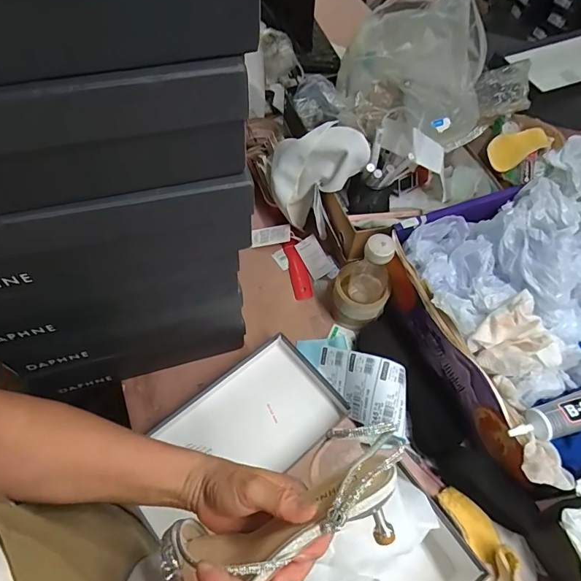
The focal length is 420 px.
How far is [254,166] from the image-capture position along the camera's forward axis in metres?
0.816

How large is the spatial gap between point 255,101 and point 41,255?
698mm

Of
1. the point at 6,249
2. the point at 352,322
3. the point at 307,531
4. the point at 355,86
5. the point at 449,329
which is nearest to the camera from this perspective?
the point at 307,531

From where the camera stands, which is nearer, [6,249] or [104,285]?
[6,249]

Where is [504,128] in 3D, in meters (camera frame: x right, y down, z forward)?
(0.413, -0.313, 0.813)

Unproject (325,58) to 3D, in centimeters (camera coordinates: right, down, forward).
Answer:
(8.8, -58.9, 106.9)

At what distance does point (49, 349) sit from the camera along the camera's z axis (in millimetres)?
498

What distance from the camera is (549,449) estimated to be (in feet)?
1.561

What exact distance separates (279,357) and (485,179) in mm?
520

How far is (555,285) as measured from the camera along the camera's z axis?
543 millimetres

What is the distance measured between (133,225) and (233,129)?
0.396 feet

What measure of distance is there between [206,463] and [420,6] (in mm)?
908

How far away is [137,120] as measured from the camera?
28.4 cm

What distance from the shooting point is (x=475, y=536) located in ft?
1.764

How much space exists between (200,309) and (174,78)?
29.5cm

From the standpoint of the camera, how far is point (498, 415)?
530mm

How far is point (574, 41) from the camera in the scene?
1.014m

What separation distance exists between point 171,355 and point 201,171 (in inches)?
13.37

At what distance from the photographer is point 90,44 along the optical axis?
28.1cm

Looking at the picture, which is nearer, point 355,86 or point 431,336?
point 431,336

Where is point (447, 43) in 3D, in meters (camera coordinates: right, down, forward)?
(0.264, -0.415, 0.710)

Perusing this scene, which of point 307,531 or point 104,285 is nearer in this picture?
point 307,531

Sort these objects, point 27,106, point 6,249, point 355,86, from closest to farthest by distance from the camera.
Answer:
point 27,106 → point 6,249 → point 355,86
